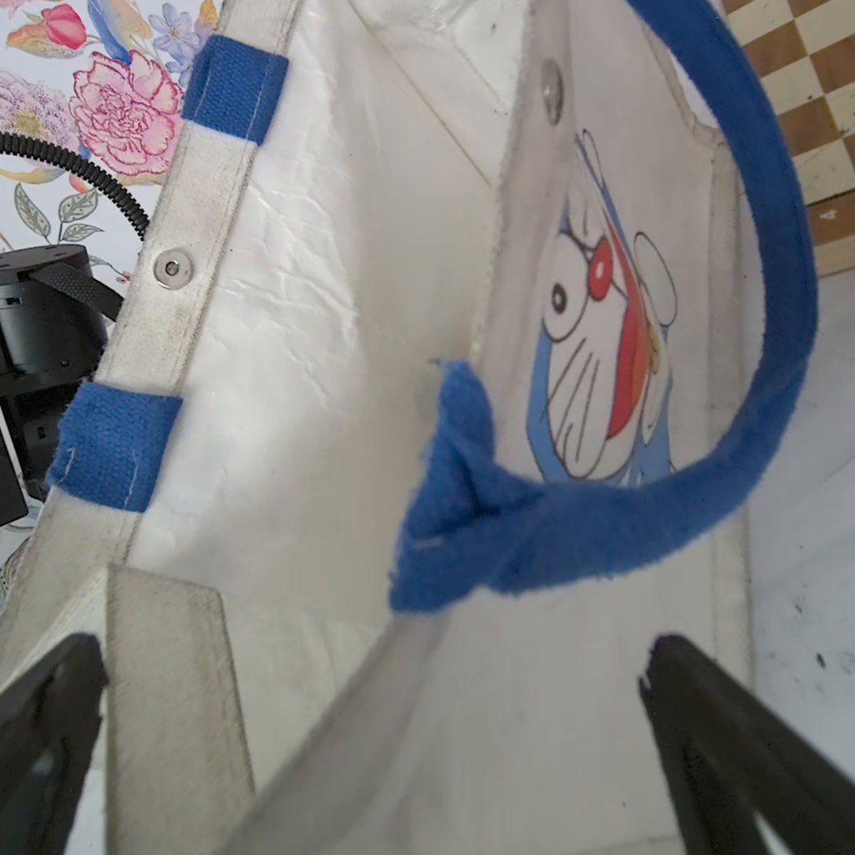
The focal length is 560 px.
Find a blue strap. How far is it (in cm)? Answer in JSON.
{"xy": [114, 423], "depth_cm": 20.2}
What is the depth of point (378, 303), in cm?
25.6
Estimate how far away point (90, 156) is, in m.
0.658
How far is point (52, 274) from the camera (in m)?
0.267
